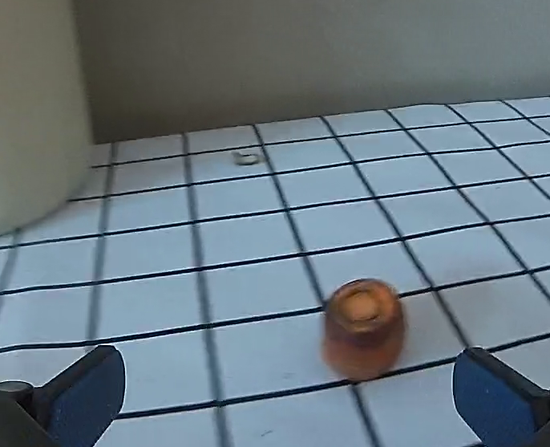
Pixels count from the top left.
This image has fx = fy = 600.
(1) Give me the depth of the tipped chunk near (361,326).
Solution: ~19.4 cm
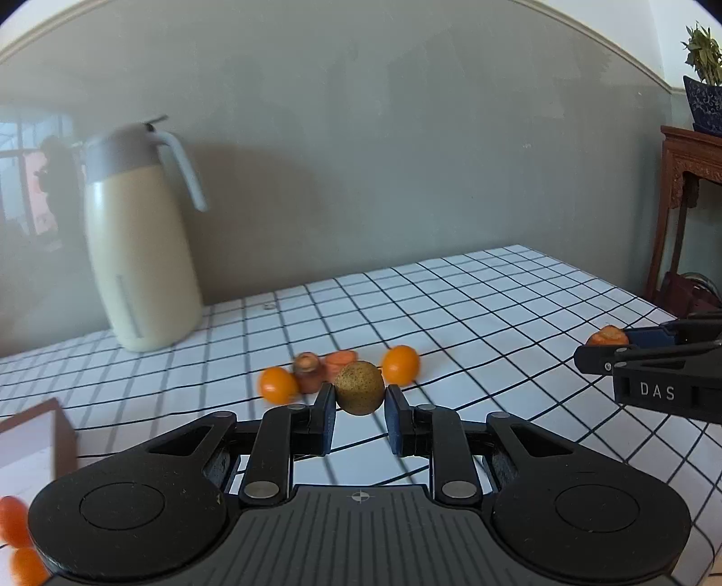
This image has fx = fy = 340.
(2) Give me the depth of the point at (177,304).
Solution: ~36.8 cm
